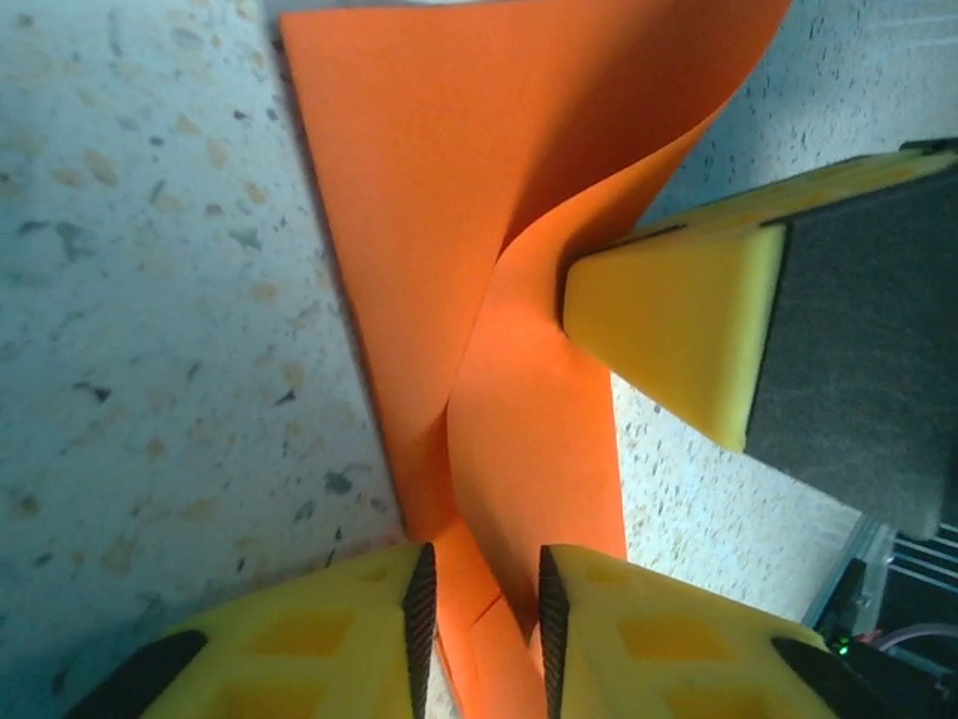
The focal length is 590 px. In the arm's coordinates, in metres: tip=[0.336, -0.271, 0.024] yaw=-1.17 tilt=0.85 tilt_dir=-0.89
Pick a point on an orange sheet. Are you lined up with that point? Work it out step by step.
Orange sheet: at (494, 141)
Spot straight below the gripper: (438, 545)
Gap right in the picture ≈ 0.012 m
Gap up in the picture ≈ 0.067 m
Picture right, in the arm's axes = (cos(yaw), sin(yaw)) = (cos(-1.17), sin(-1.17)) = (0.390, -0.921)
Picture up, in the arm's axes = (-sin(yaw), cos(yaw)) = (0.921, 0.390)
Move = gap right * picture right + gap up * picture up = 0.012 * (0.390, -0.921) + 0.067 * (0.921, 0.390) = (0.066, 0.015) m
Target = tip + move = (0.336, -0.271) + (0.066, 0.015) = (0.402, -0.256) m
Length of the move = sqrt(0.066^2 + 0.015^2) = 0.068 m
Lined up (within 0.02 m)? 0.068 >= 0.02, so no
